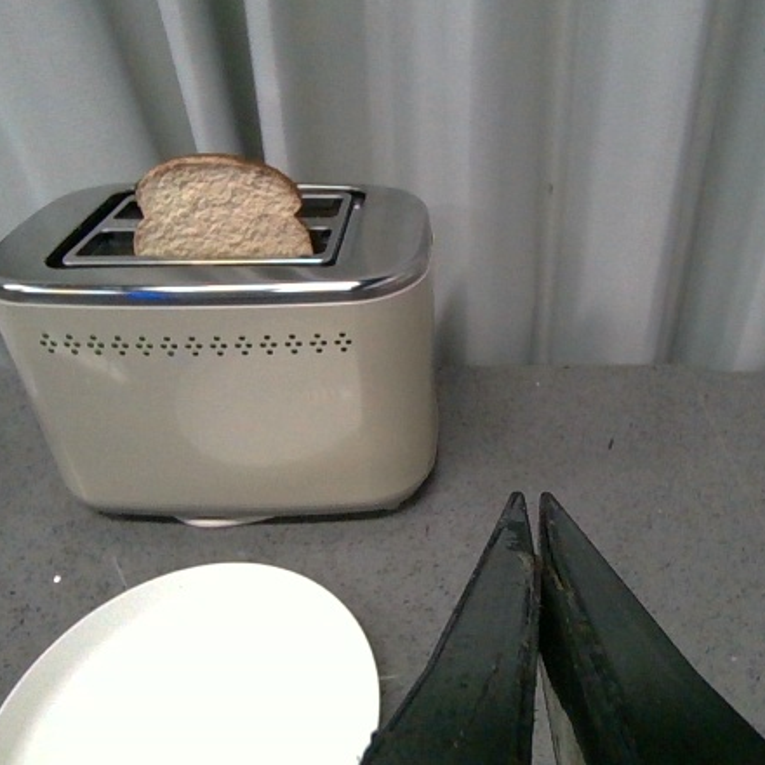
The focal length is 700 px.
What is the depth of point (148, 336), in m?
0.368
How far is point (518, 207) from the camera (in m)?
0.590
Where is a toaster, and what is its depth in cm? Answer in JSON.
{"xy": [214, 357], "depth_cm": 37.6}
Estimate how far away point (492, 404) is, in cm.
57.8
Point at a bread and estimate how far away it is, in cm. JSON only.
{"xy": [225, 211], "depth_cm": 39.1}
